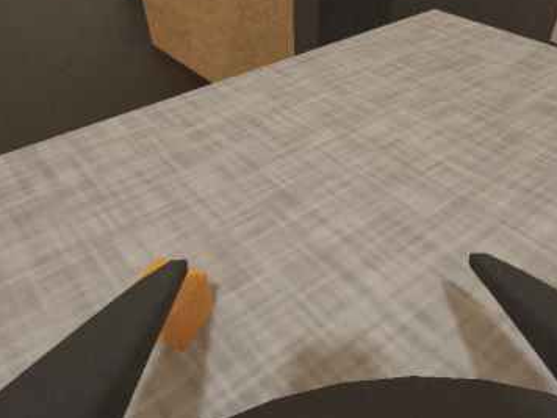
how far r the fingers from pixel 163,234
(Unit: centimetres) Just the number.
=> 10.1
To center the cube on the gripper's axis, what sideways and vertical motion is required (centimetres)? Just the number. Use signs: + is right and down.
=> -4.9, +2.0
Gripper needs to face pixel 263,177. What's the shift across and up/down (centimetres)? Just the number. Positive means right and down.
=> -2.7, -0.1
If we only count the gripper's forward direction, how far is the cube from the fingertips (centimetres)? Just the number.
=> 0.7
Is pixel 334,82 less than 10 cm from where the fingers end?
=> no
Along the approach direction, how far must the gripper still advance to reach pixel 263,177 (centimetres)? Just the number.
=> 10.8
